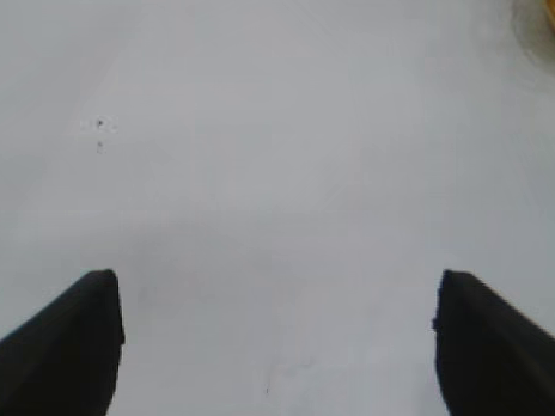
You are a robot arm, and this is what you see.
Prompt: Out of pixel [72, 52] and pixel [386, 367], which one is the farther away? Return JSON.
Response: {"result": "pixel [72, 52]"}

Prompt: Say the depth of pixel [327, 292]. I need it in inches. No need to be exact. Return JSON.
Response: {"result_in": 14}

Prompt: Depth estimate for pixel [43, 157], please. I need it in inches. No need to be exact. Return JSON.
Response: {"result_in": 16}

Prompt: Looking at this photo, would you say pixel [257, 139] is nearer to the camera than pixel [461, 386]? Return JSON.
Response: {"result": false}

